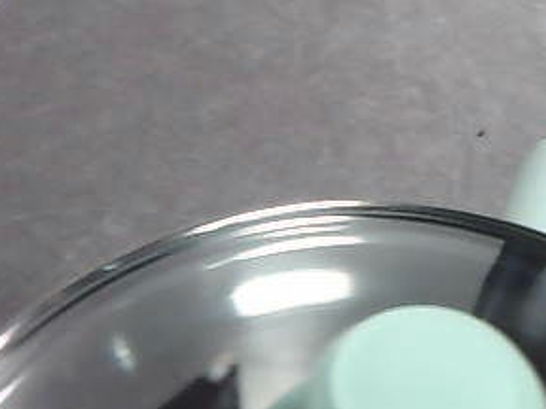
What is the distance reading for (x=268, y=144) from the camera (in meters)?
0.437

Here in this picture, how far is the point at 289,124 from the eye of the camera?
0.450 metres

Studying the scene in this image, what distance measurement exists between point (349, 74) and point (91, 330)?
35.1 centimetres

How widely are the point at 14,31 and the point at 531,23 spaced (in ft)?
1.015

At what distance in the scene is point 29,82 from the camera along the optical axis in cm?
47.4

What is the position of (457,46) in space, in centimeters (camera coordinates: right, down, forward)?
(11.1, -9.6, 50.8)

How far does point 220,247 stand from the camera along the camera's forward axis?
0.555 ft

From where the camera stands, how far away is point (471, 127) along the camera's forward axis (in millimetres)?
448

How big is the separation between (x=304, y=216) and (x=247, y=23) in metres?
0.365

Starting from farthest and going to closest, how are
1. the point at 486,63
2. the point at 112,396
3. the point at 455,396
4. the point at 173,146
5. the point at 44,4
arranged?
the point at 44,4 → the point at 486,63 → the point at 173,146 → the point at 112,396 → the point at 455,396

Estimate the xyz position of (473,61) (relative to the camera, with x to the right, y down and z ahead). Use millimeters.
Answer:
(118, -85, 498)

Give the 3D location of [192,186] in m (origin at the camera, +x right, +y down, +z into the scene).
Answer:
(-0.037, -0.009, 0.413)

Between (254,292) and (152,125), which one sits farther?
(152,125)

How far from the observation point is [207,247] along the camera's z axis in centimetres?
16.9

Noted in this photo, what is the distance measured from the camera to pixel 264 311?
0.544ft

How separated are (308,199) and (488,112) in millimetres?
123

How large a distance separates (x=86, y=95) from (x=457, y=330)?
1.268 ft

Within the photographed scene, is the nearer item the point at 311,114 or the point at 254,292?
the point at 254,292

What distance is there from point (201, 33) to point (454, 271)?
1.212 feet

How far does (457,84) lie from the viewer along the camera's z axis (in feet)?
1.571

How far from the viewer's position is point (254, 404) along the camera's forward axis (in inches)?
5.95

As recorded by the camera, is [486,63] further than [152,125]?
Yes

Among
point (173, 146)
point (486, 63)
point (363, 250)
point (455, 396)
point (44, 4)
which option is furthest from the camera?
point (44, 4)
